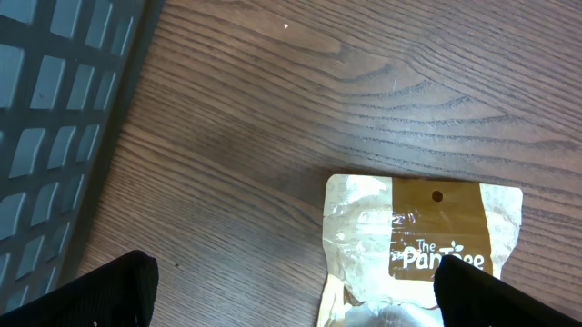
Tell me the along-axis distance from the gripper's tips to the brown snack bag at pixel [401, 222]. Along where the gripper points, the separation between its tips and the brown snack bag at pixel [401, 222] is 3.2 in.
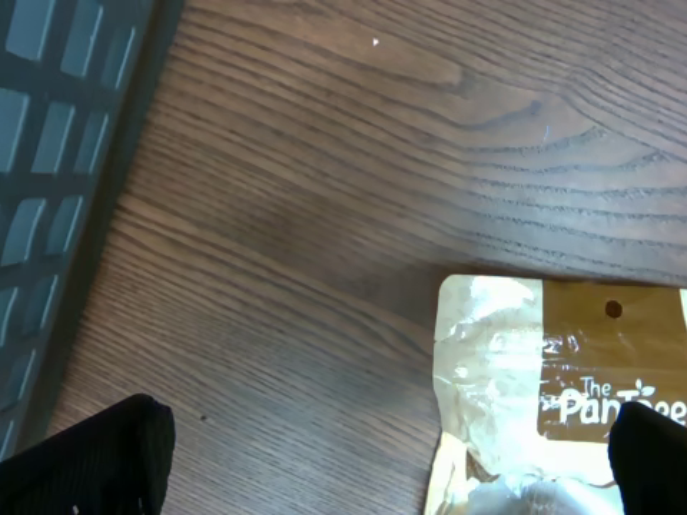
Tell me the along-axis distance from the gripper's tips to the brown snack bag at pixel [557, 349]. Along where the gripper points, the separation between its tips and the brown snack bag at pixel [557, 349] is 3.3 in.
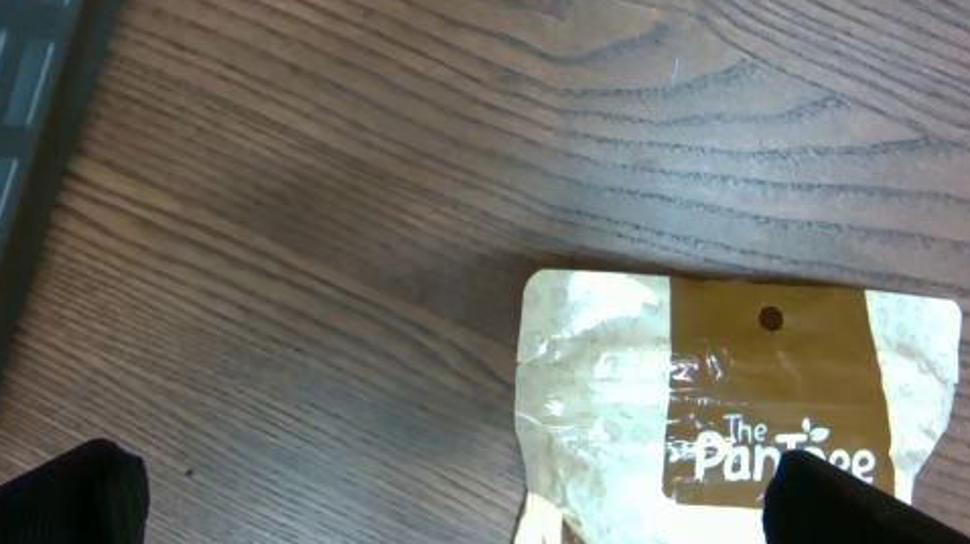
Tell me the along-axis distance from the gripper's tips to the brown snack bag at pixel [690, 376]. Along where the gripper points, the separation between its tips and the brown snack bag at pixel [690, 376] is 3.2 in.
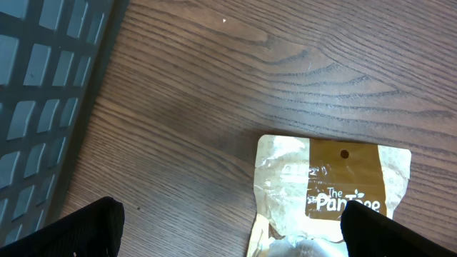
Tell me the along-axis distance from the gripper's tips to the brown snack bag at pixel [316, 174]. Along where the gripper points, the separation between its tips and the brown snack bag at pixel [316, 174] is 3.2 in.
